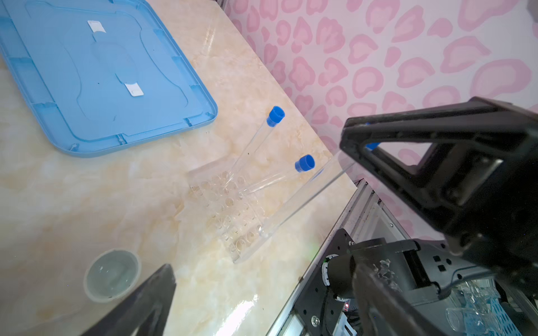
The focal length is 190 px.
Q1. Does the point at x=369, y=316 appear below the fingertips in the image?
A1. Yes.

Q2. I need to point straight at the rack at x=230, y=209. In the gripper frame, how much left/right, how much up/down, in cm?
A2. 5.0cm to the left; 11.1cm down.

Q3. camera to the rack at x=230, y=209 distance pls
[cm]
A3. 31.3cm.

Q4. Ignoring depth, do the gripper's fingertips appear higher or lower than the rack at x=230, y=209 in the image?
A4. Lower.

